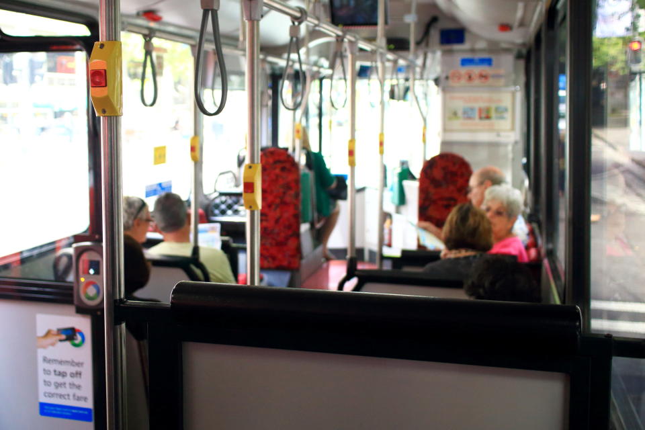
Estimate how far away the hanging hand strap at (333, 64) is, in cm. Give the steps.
Edges: (339, 37), (337, 109)
Physical size ≈ 35.8 cm
Apparent size = √((339 - 337)² + (109 - 37)²) = 72 px
Focal length ≈ 720 px
Distance = focal length × physical size / apparent size = 720 × 35.8 / 72 = 358.0 cm
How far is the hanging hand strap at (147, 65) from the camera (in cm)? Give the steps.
Edges: (149, 34), (149, 106)
Physical size ≈ 37.7 cm
Apparent size = 106 - 34 = 72 px
Distance = focal length × physical size / apparent size = 720 × 37.7 / 72 = 377.0 cm
